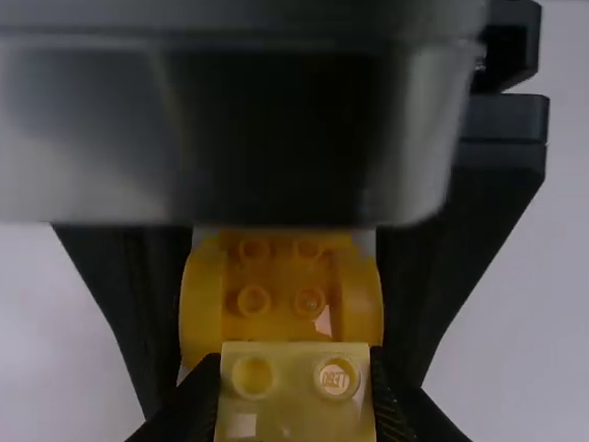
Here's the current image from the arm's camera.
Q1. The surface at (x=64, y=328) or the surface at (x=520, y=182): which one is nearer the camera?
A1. surface at (x=520, y=182)

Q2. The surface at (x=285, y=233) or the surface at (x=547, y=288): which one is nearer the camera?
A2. surface at (x=285, y=233)

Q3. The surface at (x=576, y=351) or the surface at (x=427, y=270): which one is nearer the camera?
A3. surface at (x=427, y=270)

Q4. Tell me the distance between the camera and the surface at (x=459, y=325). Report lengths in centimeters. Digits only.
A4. 14.1

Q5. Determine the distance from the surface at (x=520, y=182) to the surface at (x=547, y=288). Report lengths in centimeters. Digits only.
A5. 9.3

